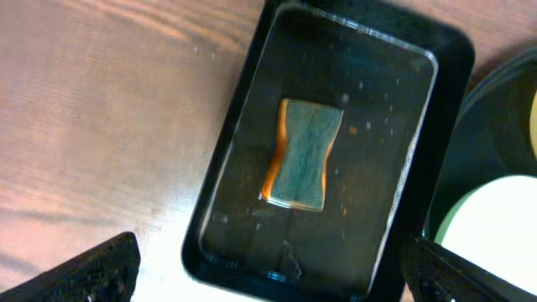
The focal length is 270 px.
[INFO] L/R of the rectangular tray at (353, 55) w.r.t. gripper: right
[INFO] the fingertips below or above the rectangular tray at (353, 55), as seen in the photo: below
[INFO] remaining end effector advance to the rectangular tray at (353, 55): 206 mm
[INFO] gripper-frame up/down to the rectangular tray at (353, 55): up by 40 mm
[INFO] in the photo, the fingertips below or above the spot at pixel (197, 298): above
